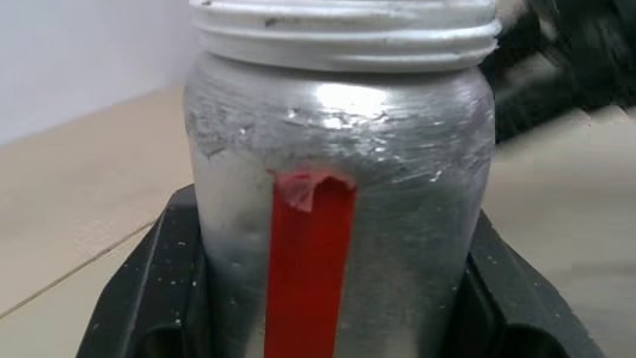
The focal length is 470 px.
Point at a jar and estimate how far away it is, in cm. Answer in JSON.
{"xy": [337, 224], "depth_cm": 5.7}
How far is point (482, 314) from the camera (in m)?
0.06
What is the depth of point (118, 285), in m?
0.06
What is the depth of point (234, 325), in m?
0.07
